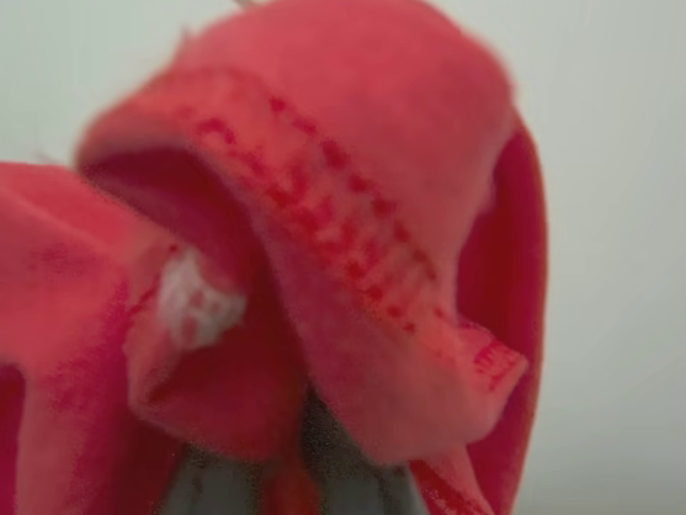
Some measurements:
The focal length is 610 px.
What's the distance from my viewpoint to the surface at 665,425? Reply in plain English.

The depth of the surface at 665,425 is 70 cm.

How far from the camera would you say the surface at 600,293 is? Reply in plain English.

Looking through the camera, the surface at 600,293 is about 66 cm away.

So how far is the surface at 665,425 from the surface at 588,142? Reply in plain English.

The surface at 588,142 lies at a distance from the surface at 665,425 of about 34 cm.

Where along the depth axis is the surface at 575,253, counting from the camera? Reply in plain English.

The surface at 575,253 has a depth from the camera of 66 cm.

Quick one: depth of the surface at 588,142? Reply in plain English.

The depth of the surface at 588,142 is 63 cm.

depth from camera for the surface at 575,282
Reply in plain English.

The picture puts the surface at 575,282 at a depth of 66 cm.

